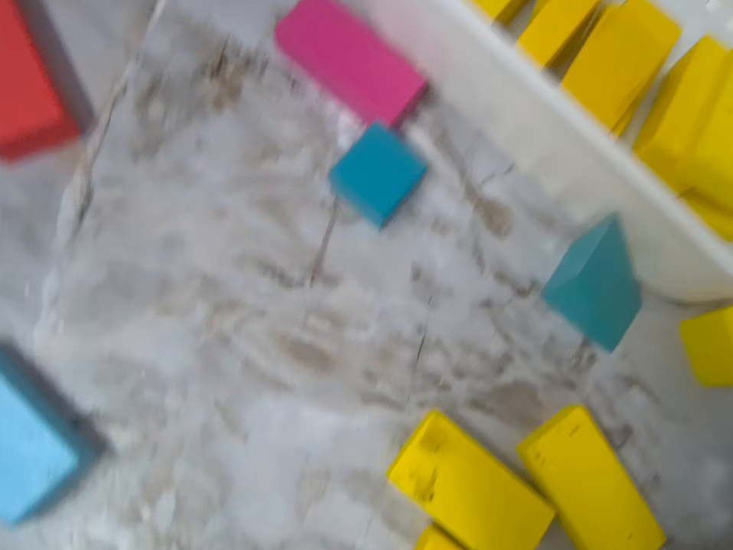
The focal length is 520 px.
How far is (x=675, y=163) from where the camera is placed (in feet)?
0.67

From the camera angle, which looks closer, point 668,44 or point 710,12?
point 668,44

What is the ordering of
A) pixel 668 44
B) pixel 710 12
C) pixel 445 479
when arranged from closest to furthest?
1. pixel 445 479
2. pixel 668 44
3. pixel 710 12

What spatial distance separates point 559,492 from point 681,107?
157mm

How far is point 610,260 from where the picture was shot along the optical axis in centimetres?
19.2

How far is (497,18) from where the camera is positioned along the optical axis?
20.7 centimetres

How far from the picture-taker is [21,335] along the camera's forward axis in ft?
0.68

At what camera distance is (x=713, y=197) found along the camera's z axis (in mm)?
196

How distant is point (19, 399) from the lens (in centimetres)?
18.7

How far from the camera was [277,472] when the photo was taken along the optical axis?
198mm

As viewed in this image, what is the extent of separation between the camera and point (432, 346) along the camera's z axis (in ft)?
0.69

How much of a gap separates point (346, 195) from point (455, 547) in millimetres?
133

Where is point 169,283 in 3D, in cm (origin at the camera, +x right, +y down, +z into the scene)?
(-7.5, 0.4, 21.2)

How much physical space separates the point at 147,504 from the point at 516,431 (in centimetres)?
14.3

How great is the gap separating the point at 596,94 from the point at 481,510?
0.16 meters

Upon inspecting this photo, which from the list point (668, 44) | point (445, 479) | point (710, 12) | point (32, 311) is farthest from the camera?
point (710, 12)

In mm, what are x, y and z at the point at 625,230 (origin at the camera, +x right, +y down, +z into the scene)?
(101, -16, 190)

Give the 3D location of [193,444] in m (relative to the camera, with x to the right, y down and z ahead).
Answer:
(-0.063, 0.060, 0.199)

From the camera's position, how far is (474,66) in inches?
7.44

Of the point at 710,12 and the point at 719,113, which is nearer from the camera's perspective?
the point at 719,113

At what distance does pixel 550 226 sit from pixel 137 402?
0.594 ft

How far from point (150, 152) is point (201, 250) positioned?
4.3 centimetres

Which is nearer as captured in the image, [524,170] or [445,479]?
[445,479]
